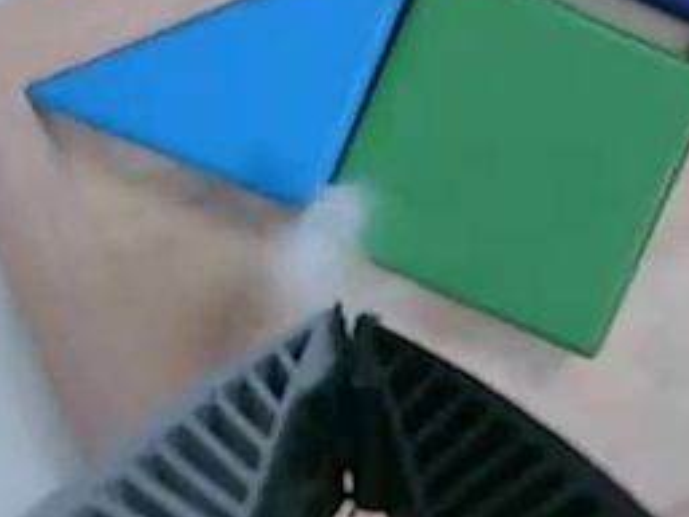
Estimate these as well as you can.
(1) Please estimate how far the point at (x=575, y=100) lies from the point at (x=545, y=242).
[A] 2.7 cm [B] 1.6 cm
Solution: [B] 1.6 cm
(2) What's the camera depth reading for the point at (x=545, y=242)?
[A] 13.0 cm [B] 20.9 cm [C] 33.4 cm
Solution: [A] 13.0 cm
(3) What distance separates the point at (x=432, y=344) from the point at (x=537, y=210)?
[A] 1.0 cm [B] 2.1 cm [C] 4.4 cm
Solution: [B] 2.1 cm
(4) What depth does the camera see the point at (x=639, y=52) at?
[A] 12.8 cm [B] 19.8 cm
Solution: [A] 12.8 cm
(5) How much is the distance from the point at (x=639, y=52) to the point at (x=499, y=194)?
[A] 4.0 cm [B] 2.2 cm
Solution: [B] 2.2 cm
